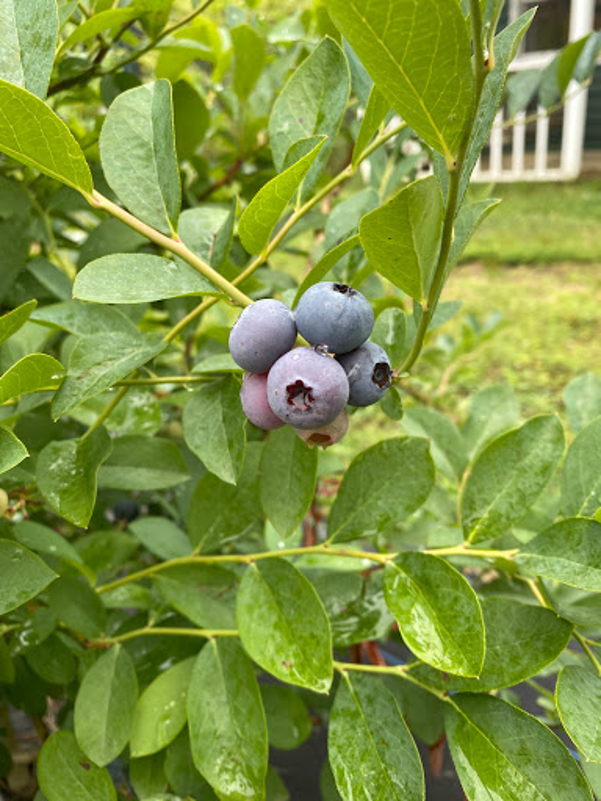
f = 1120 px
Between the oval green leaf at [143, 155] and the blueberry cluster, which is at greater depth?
The oval green leaf.
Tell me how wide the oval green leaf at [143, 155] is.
0.016 metres.
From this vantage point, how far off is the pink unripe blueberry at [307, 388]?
0.197 metres.
